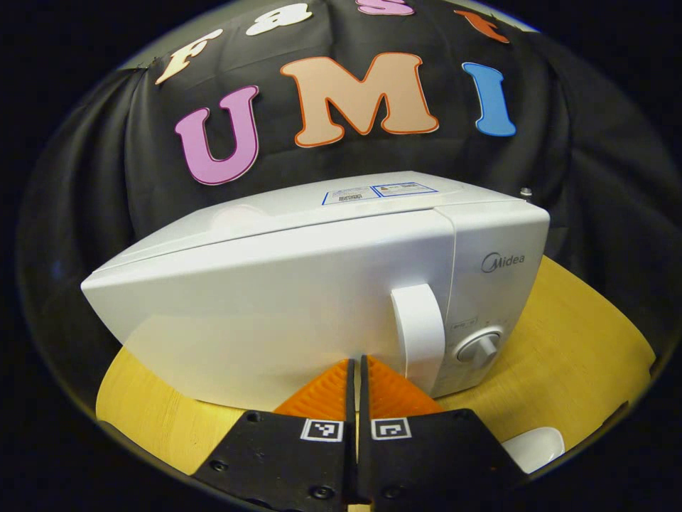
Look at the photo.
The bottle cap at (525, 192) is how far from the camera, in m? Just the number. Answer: 0.361
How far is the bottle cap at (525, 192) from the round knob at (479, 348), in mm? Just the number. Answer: 453
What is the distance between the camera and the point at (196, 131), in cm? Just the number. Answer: 46.0
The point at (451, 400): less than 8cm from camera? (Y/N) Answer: N
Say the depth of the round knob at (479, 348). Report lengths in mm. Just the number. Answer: 129
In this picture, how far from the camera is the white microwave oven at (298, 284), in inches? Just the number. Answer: 4.0
